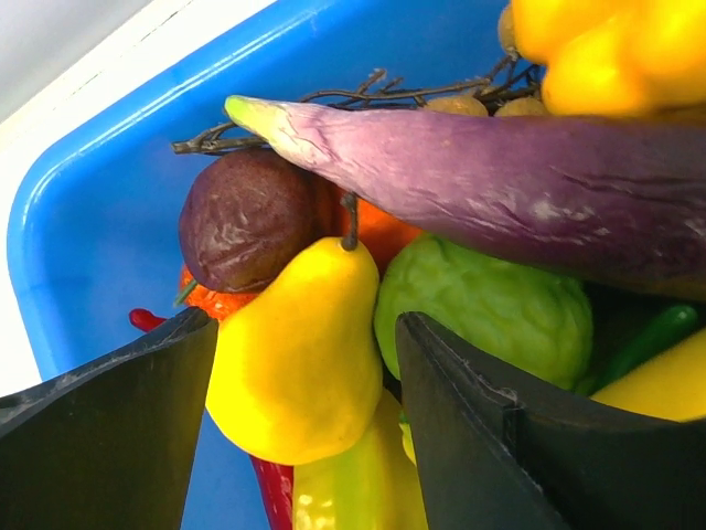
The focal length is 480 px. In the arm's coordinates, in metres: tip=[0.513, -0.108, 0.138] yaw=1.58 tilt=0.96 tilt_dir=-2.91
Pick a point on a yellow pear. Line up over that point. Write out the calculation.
Yellow pear: pixel (295, 380)
Where the gripper would land: (310, 319)
Offset right in the picture ≈ -0.005 m
Offset up in the picture ≈ -0.020 m
Picture right, in the arm's axes = (cos(yaw), sin(yaw)) = (cos(1.58), sin(1.58)) = (-0.009, 1.000)
Picture up, in the arm's axes = (-sin(yaw), cos(yaw)) = (-1.000, -0.009)
Move = offset right × picture right + offset up × picture up = -0.005 × (-0.009, 1.000) + (-0.020) × (-1.000, -0.009) = (0.020, -0.005) m
New position = tip + move = (0.513, -0.108) + (0.020, -0.005) = (0.533, -0.113) m
Length of the move = √(0.020² + (-0.005)²) = 0.021 m
Already lined up (within 0.02 m)? 0.021 ≥ 0.02, so no
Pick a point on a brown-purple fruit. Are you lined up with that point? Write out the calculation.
Brown-purple fruit: pixel (256, 214)
Where the gripper would land: (310, 319)
Offset right in the picture ≈ -0.021 m
Offset up in the picture ≈ 0.036 m
Picture right, in the arm's axes = (cos(yaw), sin(yaw)) = (cos(1.58), sin(1.58)) = (-0.009, 1.000)
Picture up, in the arm's axes = (-sin(yaw), cos(yaw)) = (-1.000, -0.009)
Move = offset right × picture right + offset up × picture up = -0.021 × (-0.009, 1.000) + 0.036 × (-1.000, -0.009) = (-0.036, -0.021) m
New position = tip + move = (0.513, -0.108) + (-0.036, -0.021) = (0.477, -0.129) m
Length of the move = √((-0.036)² + (-0.021)²) = 0.042 m
Lined up (within 0.02 m)? 0.042 ≥ 0.02, so no
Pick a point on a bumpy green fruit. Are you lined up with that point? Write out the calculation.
Bumpy green fruit: pixel (513, 306)
Where the gripper would land: (310, 319)
Offset right in the picture ≈ 0.062 m
Offset up in the picture ≈ 0.005 m
Picture right, in the arm's axes = (cos(yaw), sin(yaw)) = (cos(1.58), sin(1.58)) = (-0.009, 1.000)
Picture up, in the arm's axes = (-sin(yaw), cos(yaw)) = (-1.000, -0.009)
Move = offset right × picture right + offset up × picture up = 0.062 × (-0.009, 1.000) + 0.005 × (-1.000, -0.009) = (-0.006, 0.062) m
New position = tip + move = (0.513, -0.108) + (-0.006, 0.062) = (0.507, -0.046) m
Length of the move = √((-0.006)² + 0.062²) = 0.062 m
Lined up (within 0.02 m)? 0.062 ≥ 0.02, so no
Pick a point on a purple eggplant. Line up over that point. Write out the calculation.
Purple eggplant: pixel (633, 204)
Where the gripper would land: (310, 319)
Offset right in the picture ≈ 0.084 m
Offset up in the picture ≈ 0.029 m
Picture right, in the arm's axes = (cos(yaw), sin(yaw)) = (cos(1.58), sin(1.58)) = (-0.009, 1.000)
Picture up, in the arm's axes = (-sin(yaw), cos(yaw)) = (-1.000, -0.009)
Move = offset right × picture right + offset up × picture up = 0.084 × (-0.009, 1.000) + 0.029 × (-1.000, -0.009) = (-0.030, 0.084) m
New position = tip + move = (0.513, -0.108) + (-0.030, 0.084) = (0.483, -0.024) m
Length of the move = √((-0.030)² + 0.084²) = 0.089 m
Already lined up (within 0.02 m)? 0.089 ≥ 0.02, so no
